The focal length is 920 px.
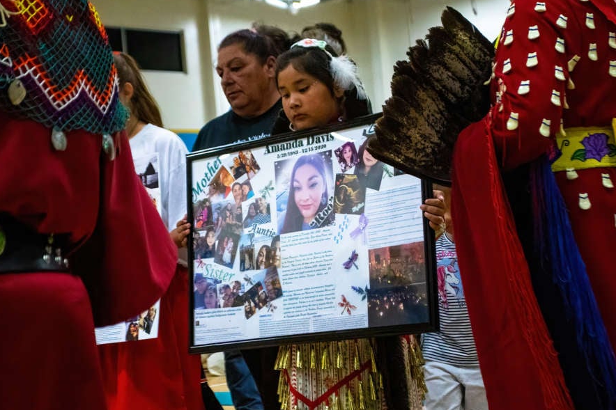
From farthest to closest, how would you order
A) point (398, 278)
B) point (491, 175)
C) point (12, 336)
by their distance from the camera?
point (398, 278)
point (491, 175)
point (12, 336)

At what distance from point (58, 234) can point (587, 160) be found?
1192 millimetres

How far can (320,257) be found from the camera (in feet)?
8.87

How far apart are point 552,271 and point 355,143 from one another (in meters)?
0.81

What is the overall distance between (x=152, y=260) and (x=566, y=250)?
0.91 metres

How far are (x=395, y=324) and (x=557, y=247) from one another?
1.98 feet

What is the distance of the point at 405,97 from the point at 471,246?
0.38 m

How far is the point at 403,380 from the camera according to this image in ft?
8.61

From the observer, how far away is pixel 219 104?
13.5 meters

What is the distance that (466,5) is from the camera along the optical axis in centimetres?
1399

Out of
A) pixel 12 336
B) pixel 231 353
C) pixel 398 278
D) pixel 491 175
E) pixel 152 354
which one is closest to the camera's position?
pixel 12 336

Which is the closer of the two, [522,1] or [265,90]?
[522,1]

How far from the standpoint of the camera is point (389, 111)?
2.18 metres

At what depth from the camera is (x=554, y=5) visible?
2075mm

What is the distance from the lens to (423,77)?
220cm

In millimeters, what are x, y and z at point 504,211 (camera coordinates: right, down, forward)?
(437, 15, 2046)

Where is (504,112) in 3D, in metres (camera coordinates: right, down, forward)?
(0.43, -0.20, 2.03)

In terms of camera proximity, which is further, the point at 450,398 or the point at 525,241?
the point at 450,398

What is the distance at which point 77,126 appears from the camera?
1.56 m

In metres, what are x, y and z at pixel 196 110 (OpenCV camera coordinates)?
(-1.63, -1.38, 13.32)

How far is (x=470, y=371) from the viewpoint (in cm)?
336

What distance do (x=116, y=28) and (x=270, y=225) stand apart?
10167mm

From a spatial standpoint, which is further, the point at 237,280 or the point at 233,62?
the point at 233,62
